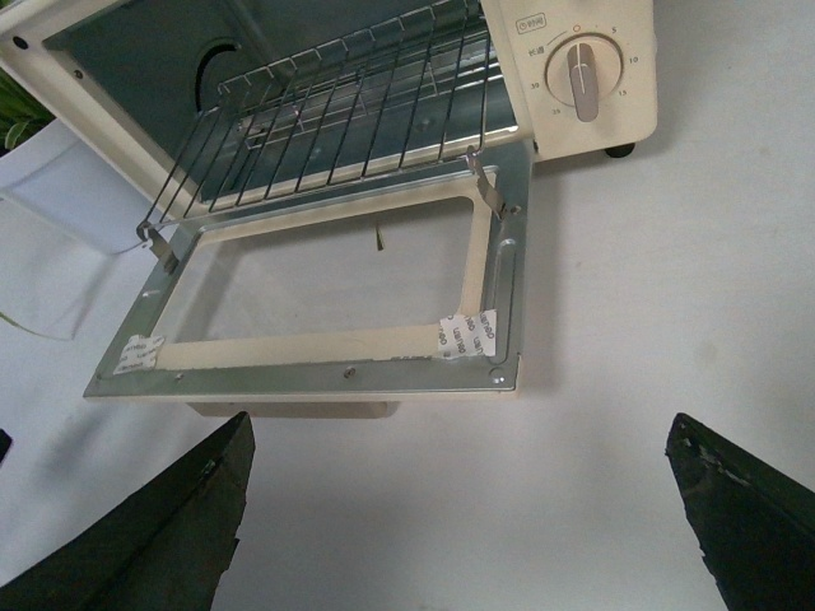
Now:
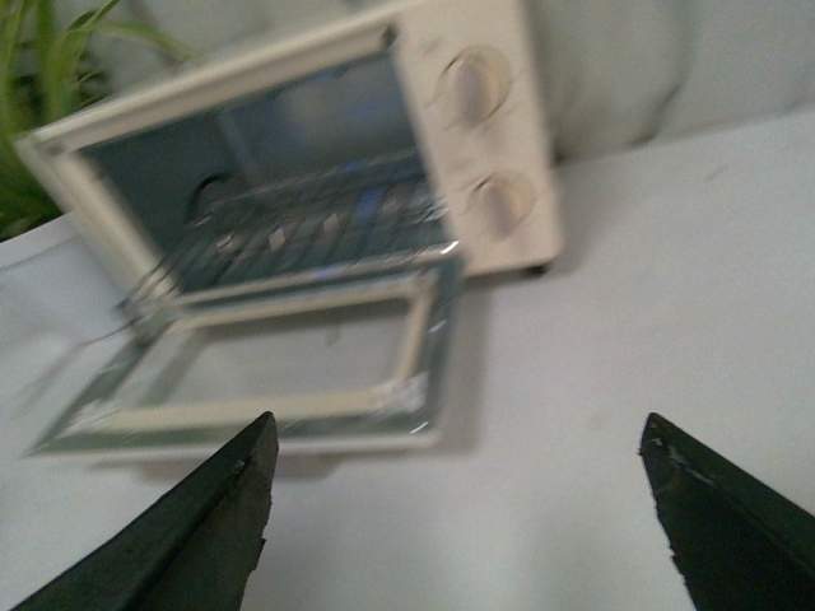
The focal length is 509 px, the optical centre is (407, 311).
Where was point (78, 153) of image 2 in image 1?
[45, 46]
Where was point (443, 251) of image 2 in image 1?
[507, 133]
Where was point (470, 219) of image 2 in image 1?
[545, 92]
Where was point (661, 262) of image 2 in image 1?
[792, 131]
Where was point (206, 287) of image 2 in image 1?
[231, 189]
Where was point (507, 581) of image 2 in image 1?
[604, 545]
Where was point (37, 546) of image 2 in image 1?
[114, 478]
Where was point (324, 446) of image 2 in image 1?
[387, 394]
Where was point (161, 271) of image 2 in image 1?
[177, 177]
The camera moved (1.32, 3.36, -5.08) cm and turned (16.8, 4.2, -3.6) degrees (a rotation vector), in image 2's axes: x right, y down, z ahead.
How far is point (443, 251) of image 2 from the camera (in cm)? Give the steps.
Match in image 1: (507, 133)
Lens distortion: small
With the camera's turn undone = (507, 133) rotated by (-16.8, -4.2, 3.6) degrees = (470, 295)
Disparity in y = 295 - 251 = 44 px
Pixels from centre = 295 - 311 = -16 px
Depth = (focal length * move down - pixels from centre * move ahead) / disparity = (509 * 3.36 - (-16) * (-5.08)) / 44 = (1710.24 - 81.28) / 44 = 1628.96 / 44 = 37.0 cm
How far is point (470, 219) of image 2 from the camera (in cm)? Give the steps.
Match in image 1: (545, 92)
Lens distortion: small
With the camera's turn undone = (545, 92) rotated by (-16.8, -4.2, 3.6) degrees = (505, 262)
Disparity in y = 262 - 219 = 43 px
Pixels from centre = 262 - 311 = -49 px
Depth = (focal length * move down - pixels from centre * move ahead) / disparity = (509 * 3.36 - (-49) * (-5.08)) / 43 = (1710.24 - 248.92) / 43 = 1461.32 / 43 = 34.0 cm
